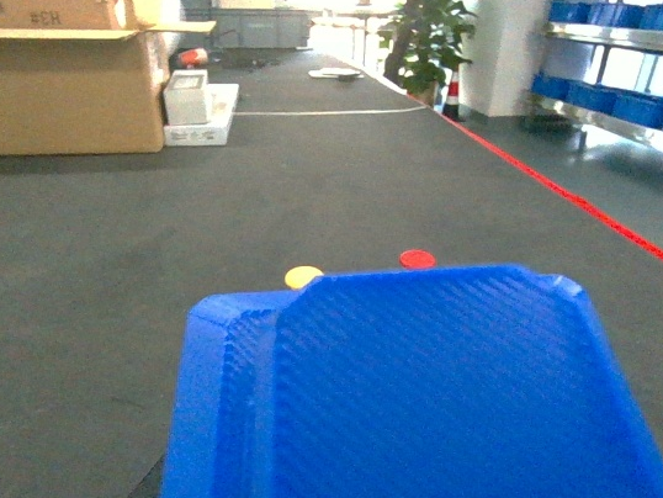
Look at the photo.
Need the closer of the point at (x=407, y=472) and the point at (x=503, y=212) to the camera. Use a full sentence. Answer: Of the point at (x=407, y=472) and the point at (x=503, y=212), the lower depth value goes to the point at (x=407, y=472).
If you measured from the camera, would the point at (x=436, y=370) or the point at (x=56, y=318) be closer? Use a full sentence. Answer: Between the point at (x=436, y=370) and the point at (x=56, y=318), the lens is nearest to the point at (x=436, y=370).
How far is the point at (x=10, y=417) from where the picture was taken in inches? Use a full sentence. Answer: From the viewpoint of this photo, the point at (x=10, y=417) is 16.8in away.
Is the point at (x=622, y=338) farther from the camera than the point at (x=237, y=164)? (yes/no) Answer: no
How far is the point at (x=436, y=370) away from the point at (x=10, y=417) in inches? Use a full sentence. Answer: The straight-line distance between the point at (x=436, y=370) and the point at (x=10, y=417) is 18.7in.
